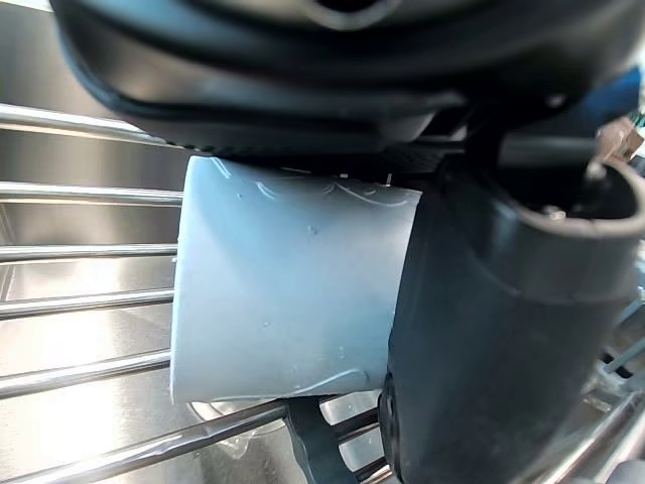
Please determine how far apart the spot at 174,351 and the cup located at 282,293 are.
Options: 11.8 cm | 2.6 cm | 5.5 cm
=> 2.6 cm
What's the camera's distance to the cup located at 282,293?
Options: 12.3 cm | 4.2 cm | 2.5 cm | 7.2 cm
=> 7.2 cm
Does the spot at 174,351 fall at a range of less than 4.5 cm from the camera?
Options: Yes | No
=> No
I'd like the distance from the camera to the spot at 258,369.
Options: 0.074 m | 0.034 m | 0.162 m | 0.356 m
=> 0.074 m
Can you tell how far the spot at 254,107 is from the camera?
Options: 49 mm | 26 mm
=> 49 mm
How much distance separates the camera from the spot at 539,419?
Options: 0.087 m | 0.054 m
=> 0.054 m
